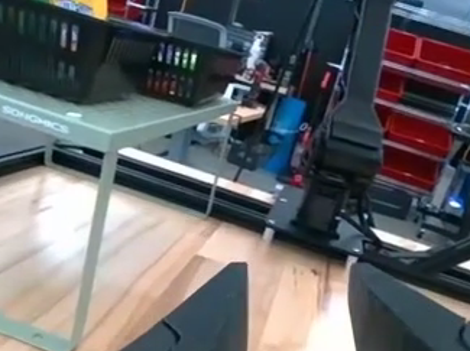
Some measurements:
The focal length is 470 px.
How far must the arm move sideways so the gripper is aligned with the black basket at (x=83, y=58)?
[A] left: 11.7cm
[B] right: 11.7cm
A
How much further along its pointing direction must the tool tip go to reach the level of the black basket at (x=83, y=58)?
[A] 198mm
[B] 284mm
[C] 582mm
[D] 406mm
A
